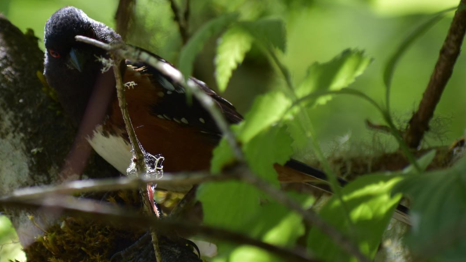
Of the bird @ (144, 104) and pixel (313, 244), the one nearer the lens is pixel (313, 244).
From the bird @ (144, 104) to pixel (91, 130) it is 2.8 centimetres.
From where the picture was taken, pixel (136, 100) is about 27.9 centimetres away.
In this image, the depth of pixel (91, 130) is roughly 26.5 centimetres.
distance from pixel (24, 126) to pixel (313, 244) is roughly 14.1 centimetres
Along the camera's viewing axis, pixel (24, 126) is 25.5 centimetres out.
